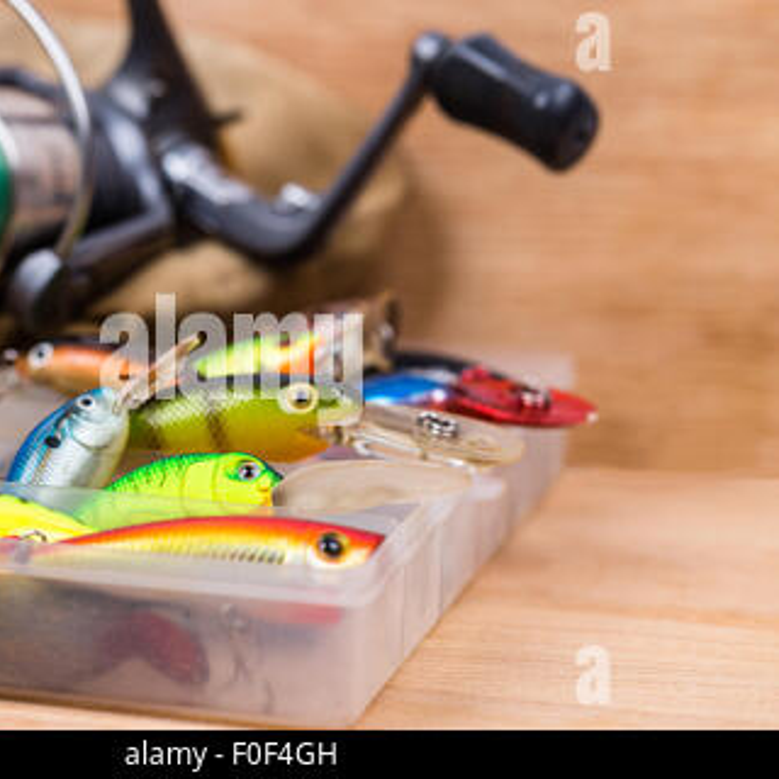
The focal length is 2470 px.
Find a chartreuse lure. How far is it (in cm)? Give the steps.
Location: (183, 490)
Endpoints: (76, 512), (278, 473)
Size in the image = sqrt((278 - 76)^2 + (512 - 473)^2) = 206 px
Actual size: about 4.4 cm
Distance = focal length * actual size / size in the image = 2470 * 4.4 / 206 = 52.8 cm
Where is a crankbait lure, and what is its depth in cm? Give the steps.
Location: (237, 541)
Endpoints: (35, 553), (380, 541)
Size in the image = sqrt((380 - 35)^2 + (553 - 541)^2) = 345 px
Actual size: about 7.0 cm
Distance = focal length * actual size / size in the image = 2470 * 7.0 / 345 = 50.1 cm
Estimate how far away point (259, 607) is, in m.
0.492
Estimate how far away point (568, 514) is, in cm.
64.3
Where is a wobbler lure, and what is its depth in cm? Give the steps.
Location: (315, 342)
Endpoints: (198, 371), (395, 320)
Size in the image = sqrt((395 - 198)^2 + (371 - 320)^2) = 203 px
Actual size: about 5.0 cm
Distance = focal length * actual size / size in the image = 2470 * 5.0 / 203 = 60.8 cm
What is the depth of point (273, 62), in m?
0.772
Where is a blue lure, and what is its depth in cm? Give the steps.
Location: (74, 444)
Endpoints: (8, 480), (127, 410)
Size in the image = sqrt((127 - 8)^2 + (480 - 410)^2) = 138 px
Actual size: about 3.1 cm
Distance = focal length * actual size / size in the image = 2470 * 3.1 / 138 = 55.5 cm
